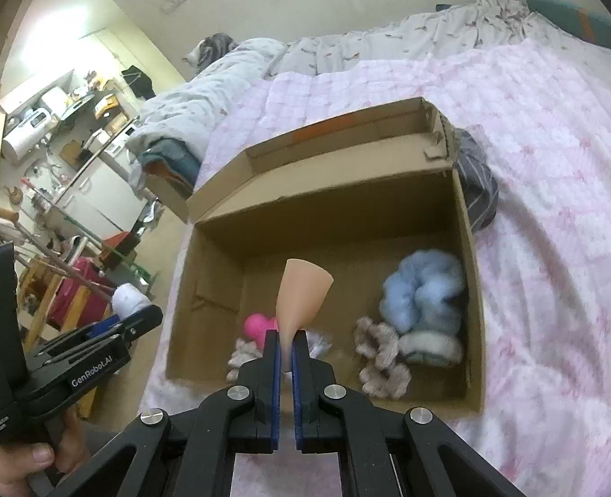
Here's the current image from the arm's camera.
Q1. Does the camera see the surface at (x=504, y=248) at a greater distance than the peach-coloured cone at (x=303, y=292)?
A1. Yes

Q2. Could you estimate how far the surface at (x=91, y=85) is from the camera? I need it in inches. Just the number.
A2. 76.7

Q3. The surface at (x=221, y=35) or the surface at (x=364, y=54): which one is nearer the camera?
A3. surface at (x=364, y=54)

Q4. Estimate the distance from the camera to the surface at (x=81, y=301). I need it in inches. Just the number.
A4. 48.3

